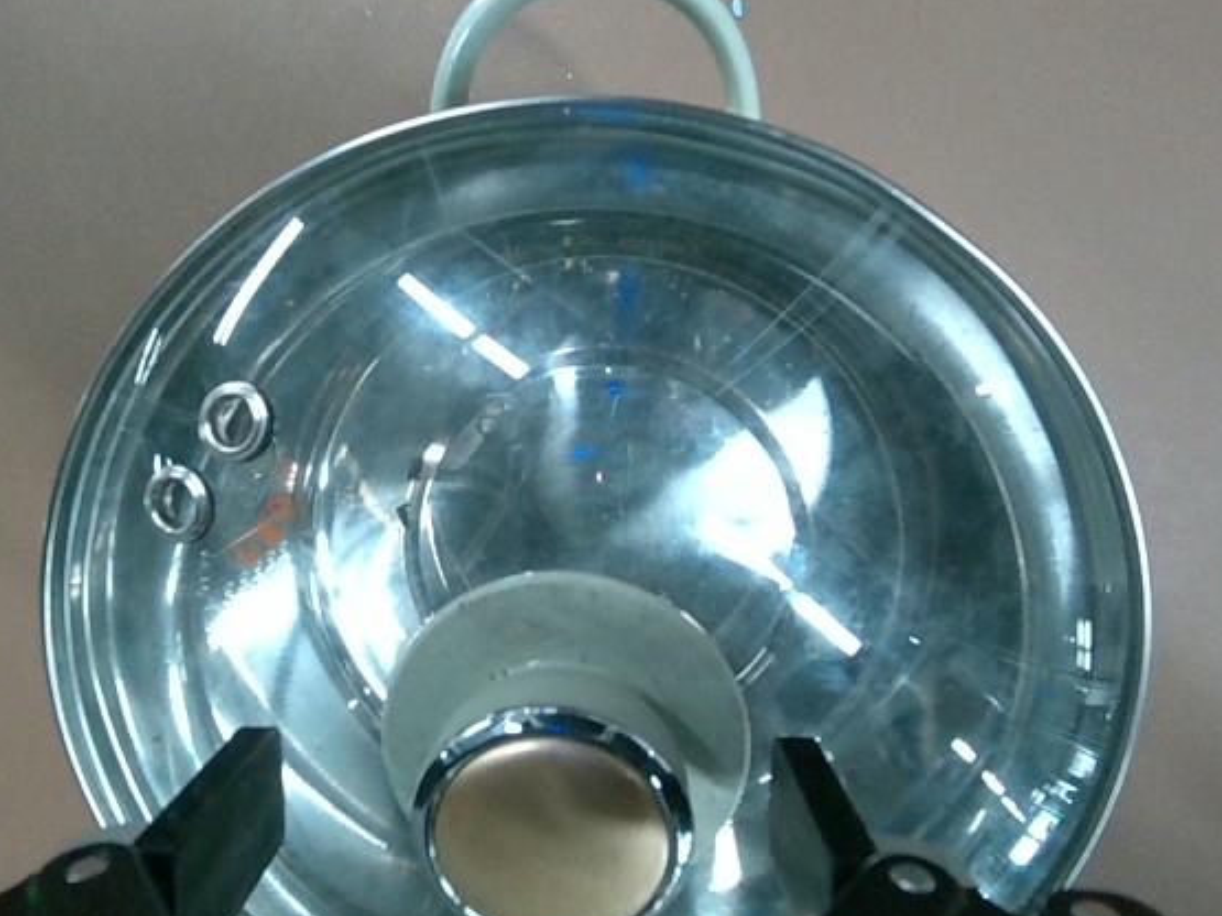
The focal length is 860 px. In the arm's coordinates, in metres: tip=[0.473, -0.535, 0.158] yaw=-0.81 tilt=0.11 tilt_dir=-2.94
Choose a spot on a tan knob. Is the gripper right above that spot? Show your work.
Tan knob: at (547, 822)
Going straight down, the gripper lands at: (528, 783)
Offset right in the picture ≈ 0.006 m
Offset up in the picture ≈ 0.011 m (measured parallel to the ground, though from here the point appears below the landing spot)
Picture right, in the arm's axes = (cos(yaw), sin(yaw)) = (cos(-0.81), sin(-0.81)) = (0.689, -0.724)
Picture up, in the arm's axes = (-sin(yaw), cos(yaw)) = (0.724, 0.689)
Move = offset right · picture right + offset up · picture up = 0.006 · (0.689, -0.724) + 0.011 · (0.724, 0.689) = (0.012, 0.003) m
New position = tip + move = (0.473, -0.535) + (0.012, 0.003) = (0.485, -0.532) m
Length of the move = √(0.012² + 0.003²) = 0.012 m
Lined up (within 0.02 m)? 0.012 < 0.02, so yes
